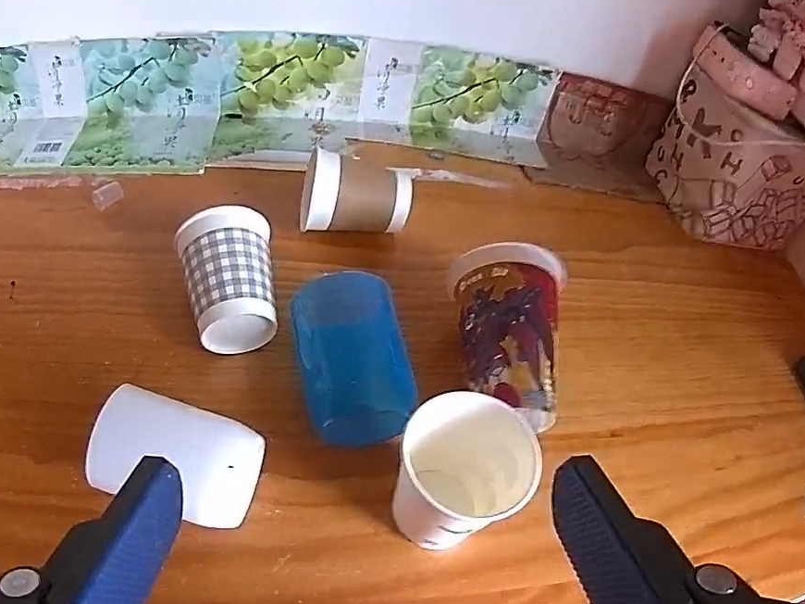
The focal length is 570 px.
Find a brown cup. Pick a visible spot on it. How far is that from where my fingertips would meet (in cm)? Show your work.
Where the fingertips would meet: pixel (360, 462), depth ≈ 13.1 cm
Brown cup: pixel (356, 202), depth ≈ 45.1 cm
Ahead = object depth - fingertip depth = 45.1 - 13.1 = 32.0 cm
Right of the fingertips ≈ -0.4 cm
Down from the fingertips ≈ -12.4 cm
Total distance = √(ahead² + right² + down²) = √(32.0² + (-0.4)² + (-12.4)²) = 34.3 cm
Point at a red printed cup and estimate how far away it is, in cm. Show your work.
Pixel: (509, 334)
Edges: (458, 331), (556, 339)
Size in the image = √((556 - 458)² + (339 - 331)²) = 98 px
Real size ≈ 6.8 cm
Depth = focal length × real size / size in the image = 570 × 6.8 / 98 = 39.6 cm
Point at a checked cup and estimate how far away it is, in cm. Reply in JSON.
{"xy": [231, 288], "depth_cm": 36.2}
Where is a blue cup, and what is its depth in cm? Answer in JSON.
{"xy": [352, 358], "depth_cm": 34.4}
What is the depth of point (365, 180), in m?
0.452
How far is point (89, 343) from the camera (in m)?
0.382
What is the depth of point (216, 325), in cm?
36.1
